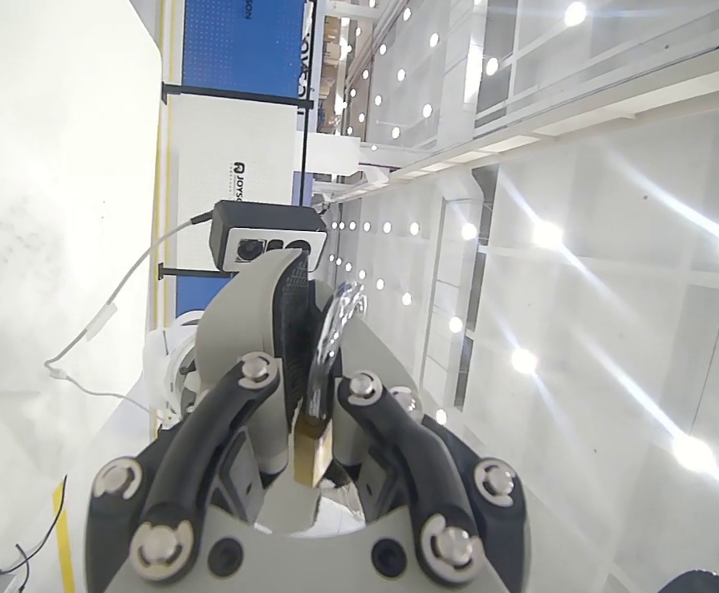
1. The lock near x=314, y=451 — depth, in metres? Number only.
0.13
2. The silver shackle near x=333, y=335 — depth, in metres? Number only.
0.13
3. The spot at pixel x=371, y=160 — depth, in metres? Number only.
6.09
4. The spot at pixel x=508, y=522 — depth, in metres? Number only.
0.08
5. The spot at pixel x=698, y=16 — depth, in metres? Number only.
2.66
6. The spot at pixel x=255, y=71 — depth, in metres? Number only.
2.07
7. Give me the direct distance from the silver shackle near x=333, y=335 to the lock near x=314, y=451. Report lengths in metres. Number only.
0.04
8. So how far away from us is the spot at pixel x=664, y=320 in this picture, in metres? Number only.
3.29
